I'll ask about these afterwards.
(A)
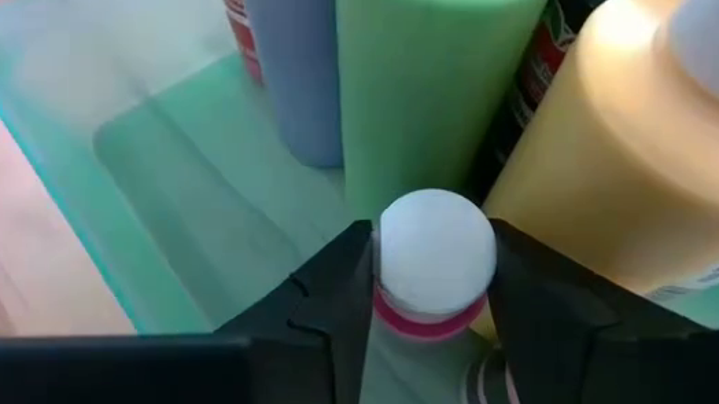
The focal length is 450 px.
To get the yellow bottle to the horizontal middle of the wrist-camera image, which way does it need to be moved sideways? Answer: left
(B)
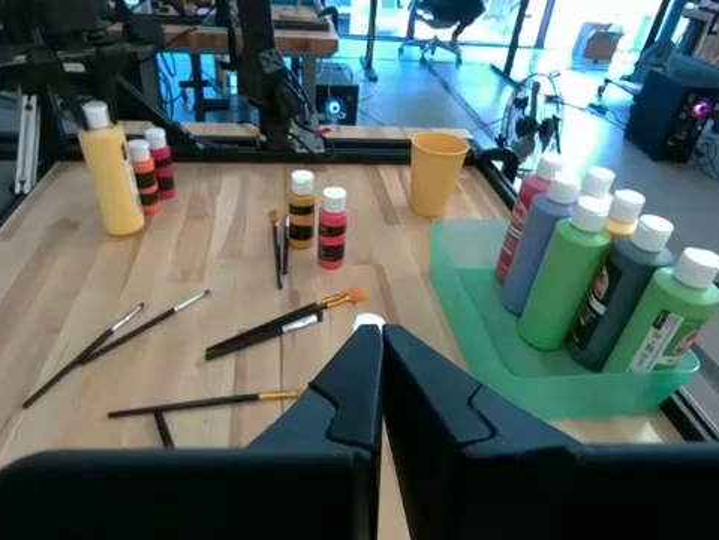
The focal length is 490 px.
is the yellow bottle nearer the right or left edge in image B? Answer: left
